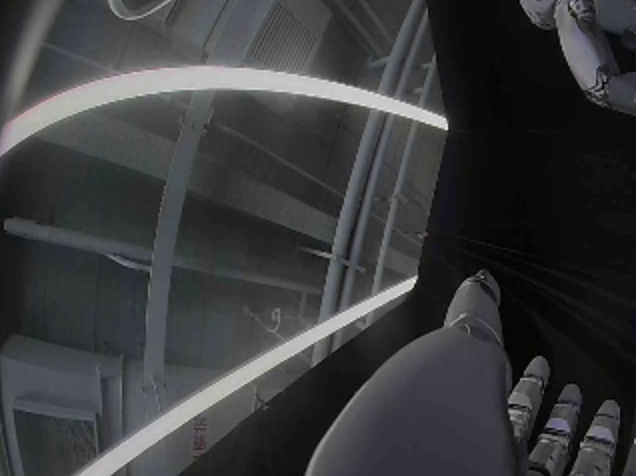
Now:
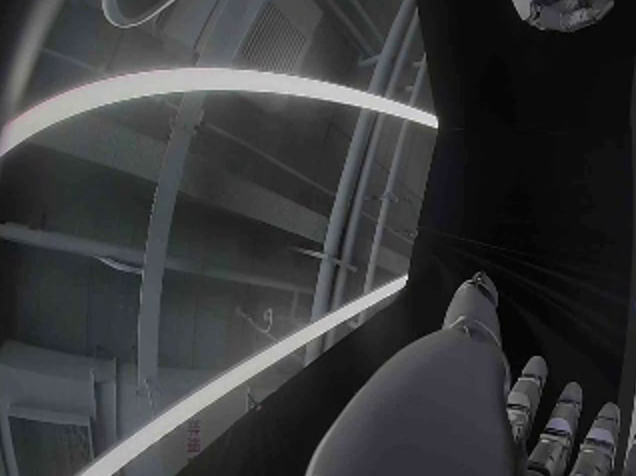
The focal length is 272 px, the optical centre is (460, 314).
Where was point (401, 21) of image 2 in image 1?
[410, 22]
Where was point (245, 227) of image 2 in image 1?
[253, 226]
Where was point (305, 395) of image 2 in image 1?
[311, 395]
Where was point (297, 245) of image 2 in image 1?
[305, 245]
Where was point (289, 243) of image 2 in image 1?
[297, 242]
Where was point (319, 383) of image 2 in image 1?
[326, 383]
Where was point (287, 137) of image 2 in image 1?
[295, 137]
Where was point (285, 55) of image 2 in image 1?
[294, 54]
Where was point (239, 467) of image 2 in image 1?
[244, 466]
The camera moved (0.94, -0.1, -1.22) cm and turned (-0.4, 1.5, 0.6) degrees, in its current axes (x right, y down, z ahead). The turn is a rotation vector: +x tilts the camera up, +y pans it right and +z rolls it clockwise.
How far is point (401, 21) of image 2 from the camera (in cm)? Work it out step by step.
Same point in image 1: (410, 22)
Lens distortion: too large to triangulate
Depth ≈ 260.7 cm
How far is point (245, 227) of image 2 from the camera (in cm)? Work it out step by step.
Same point in image 1: (253, 226)
Lens distortion: too large to triangulate
Depth ≈ 181.6 cm
